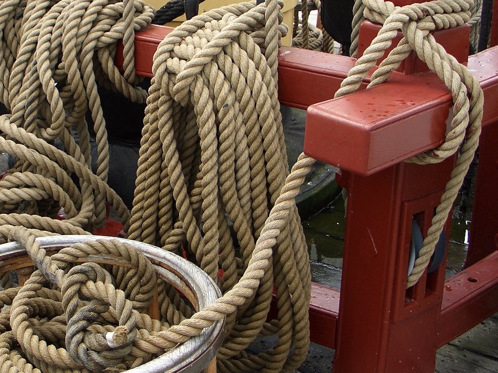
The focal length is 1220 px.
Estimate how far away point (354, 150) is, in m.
2.398
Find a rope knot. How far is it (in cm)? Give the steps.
Location: (93, 315)
Edge pixels: (82, 263), (109, 367)
Span in the image = √((109 - 82)² + (367 - 263)²) = 107 px
True span ≈ 21.0 cm
Depth = focal length · true span / span in the image = 1220 · 21.0 / 107 = 239.4 cm
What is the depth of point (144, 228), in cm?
286.6
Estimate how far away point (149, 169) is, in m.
2.830
